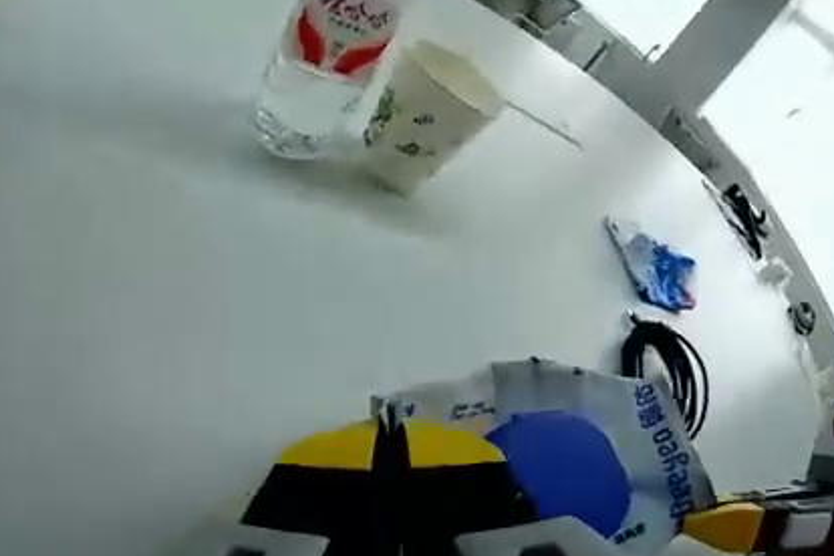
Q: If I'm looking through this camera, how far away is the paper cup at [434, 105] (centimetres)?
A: About 22.2cm from the camera.
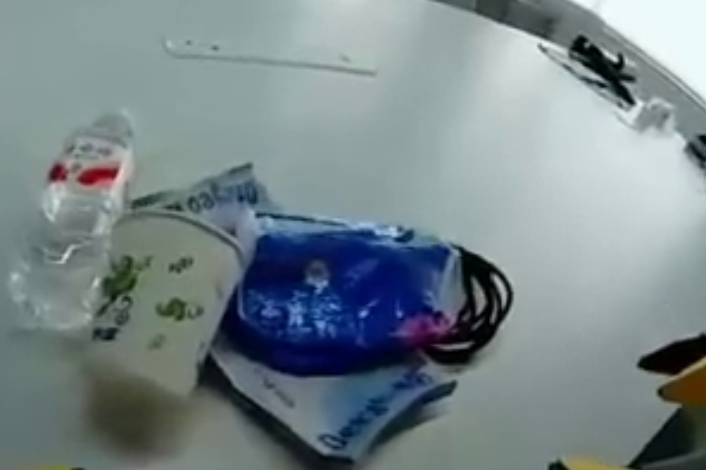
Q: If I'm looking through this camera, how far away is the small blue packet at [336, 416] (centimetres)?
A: About 25.5cm from the camera.
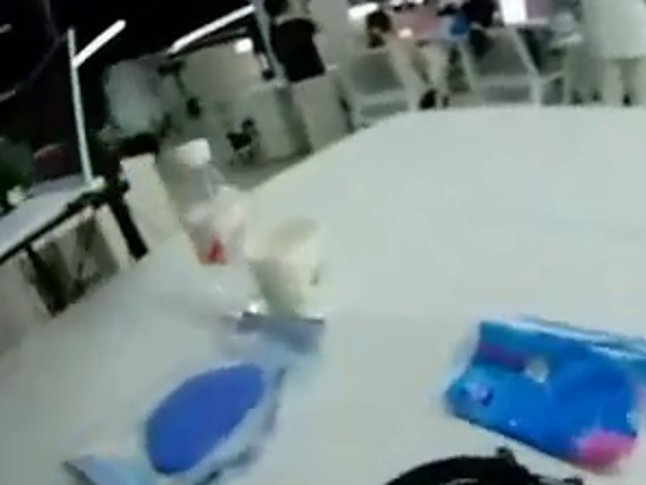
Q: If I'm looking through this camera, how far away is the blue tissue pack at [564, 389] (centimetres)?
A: About 24.7cm from the camera.
